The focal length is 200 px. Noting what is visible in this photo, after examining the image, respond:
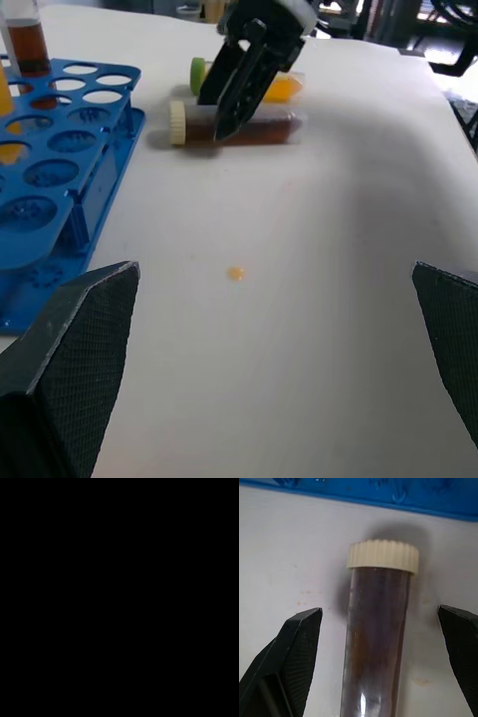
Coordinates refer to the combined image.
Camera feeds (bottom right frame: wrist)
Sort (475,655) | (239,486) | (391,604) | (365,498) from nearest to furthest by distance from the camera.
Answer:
1. (475,655)
2. (391,604)
3. (365,498)
4. (239,486)

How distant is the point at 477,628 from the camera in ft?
0.227

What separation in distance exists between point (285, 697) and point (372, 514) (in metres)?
0.101

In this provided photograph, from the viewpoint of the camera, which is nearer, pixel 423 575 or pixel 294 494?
pixel 423 575

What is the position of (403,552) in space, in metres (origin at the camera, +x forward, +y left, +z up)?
(0.085, -0.020, 0.020)

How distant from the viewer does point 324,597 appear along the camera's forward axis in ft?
0.398

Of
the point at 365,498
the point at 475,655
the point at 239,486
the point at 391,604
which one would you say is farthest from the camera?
the point at 239,486

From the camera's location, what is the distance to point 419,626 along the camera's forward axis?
0.105 meters

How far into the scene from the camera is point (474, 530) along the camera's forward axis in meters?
0.101

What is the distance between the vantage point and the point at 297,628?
7.2 cm

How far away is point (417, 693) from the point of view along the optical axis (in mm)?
103

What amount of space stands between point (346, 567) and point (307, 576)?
26 millimetres

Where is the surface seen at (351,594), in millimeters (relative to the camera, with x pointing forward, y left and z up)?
(98, 3, 1)

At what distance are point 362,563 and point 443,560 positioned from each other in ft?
0.153

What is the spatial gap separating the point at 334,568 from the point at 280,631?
59 mm

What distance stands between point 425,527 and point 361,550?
1.69 inches

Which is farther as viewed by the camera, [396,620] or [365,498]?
[365,498]

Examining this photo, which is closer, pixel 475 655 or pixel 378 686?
pixel 475 655

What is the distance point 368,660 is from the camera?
90 millimetres

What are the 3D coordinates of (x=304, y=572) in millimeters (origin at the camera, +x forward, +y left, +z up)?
(125, 34, 16)

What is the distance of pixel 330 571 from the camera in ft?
0.396

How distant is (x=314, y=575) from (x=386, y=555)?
0.182ft

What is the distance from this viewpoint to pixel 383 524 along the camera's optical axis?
11.2 cm
